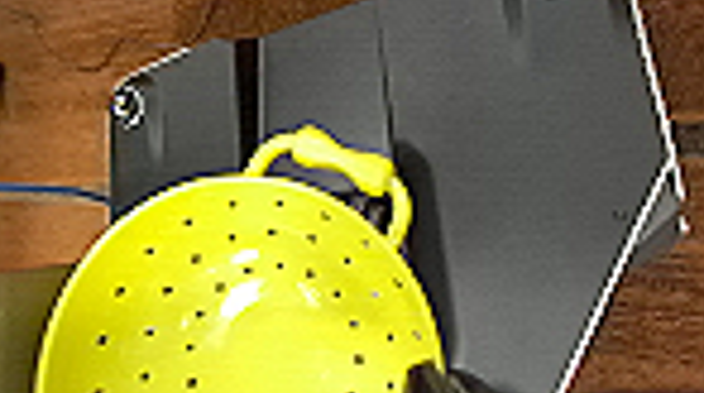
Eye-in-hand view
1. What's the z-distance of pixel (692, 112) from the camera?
501 mm
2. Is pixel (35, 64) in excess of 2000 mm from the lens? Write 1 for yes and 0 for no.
0
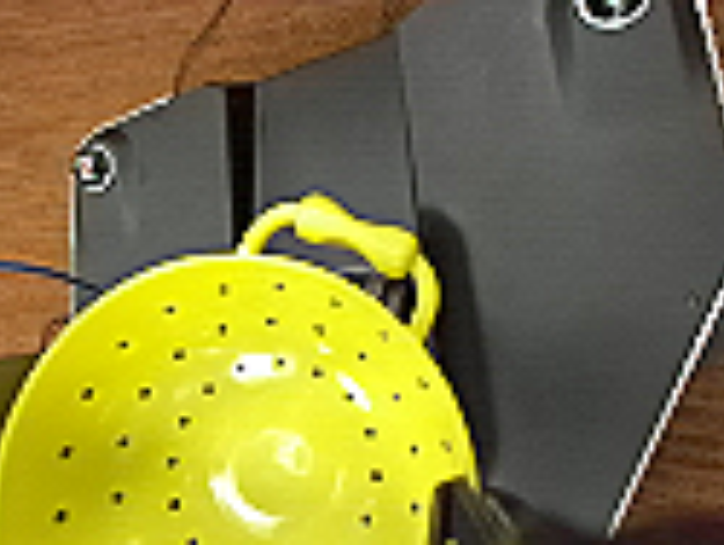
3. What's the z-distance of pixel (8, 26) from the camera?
1006 mm
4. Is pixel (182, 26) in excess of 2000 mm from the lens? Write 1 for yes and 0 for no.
0
